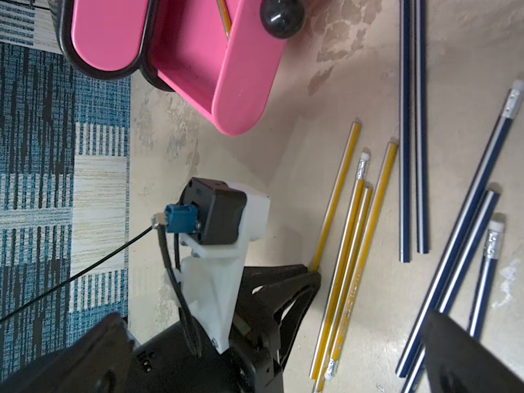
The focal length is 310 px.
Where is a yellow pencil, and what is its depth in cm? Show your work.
Pixel: (391, 146)
Edges: (328, 378), (394, 141)
Apparent size = √((394 - 328)² + (378 - 141)²) = 246 px
True size ≈ 19.3 cm
Distance from the camera = focal length × true size / apparent size = 310 × 19.3 / 246 = 24.3 cm
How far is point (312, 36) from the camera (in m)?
0.29
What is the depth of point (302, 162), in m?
0.30
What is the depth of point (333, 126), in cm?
26.9
